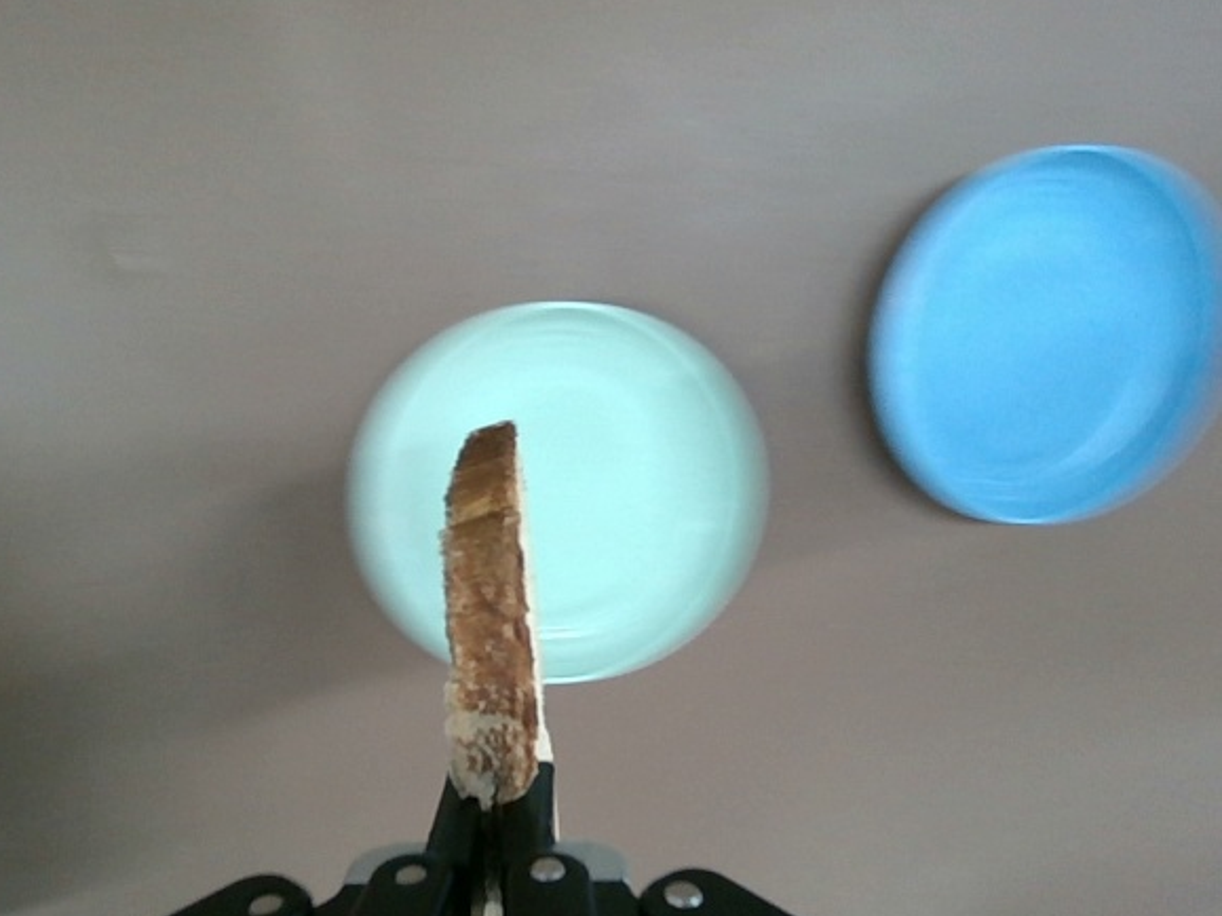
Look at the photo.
Question: Tell me how wide the bread slice seen at (497,729) is.
Answer: around 0.017 m

Question: How far into the scene is the bread slice seen at (497,729), counting from the camera?
Answer: around 0.145 m

